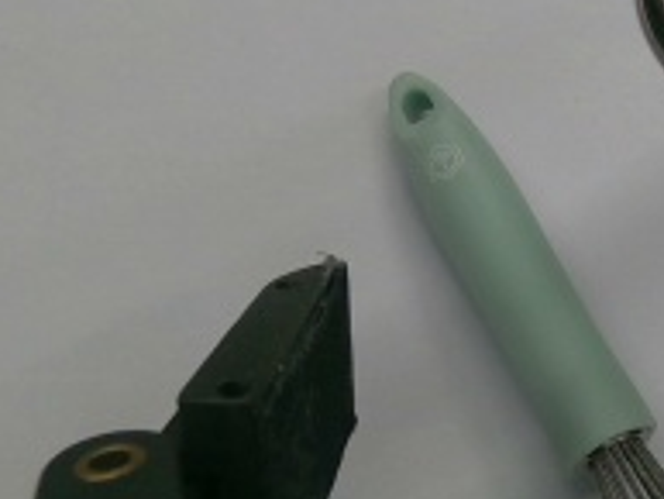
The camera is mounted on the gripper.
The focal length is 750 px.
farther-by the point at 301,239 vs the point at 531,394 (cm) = 5.0
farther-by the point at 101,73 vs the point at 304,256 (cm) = 4.7
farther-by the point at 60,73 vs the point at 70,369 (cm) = 5.5
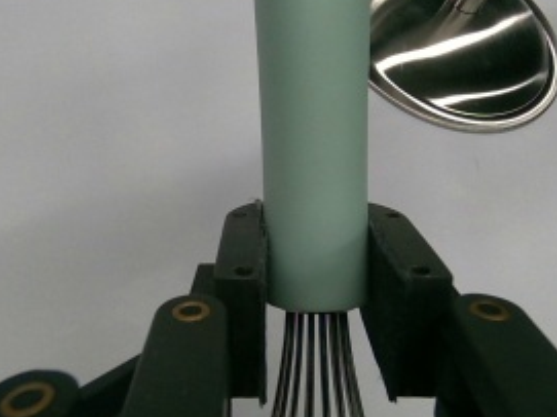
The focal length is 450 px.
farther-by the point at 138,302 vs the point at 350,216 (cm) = 8.7
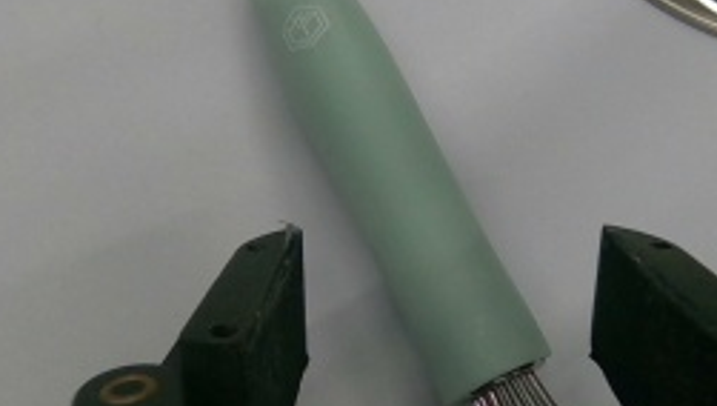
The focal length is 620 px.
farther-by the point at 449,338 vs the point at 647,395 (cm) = 3.0
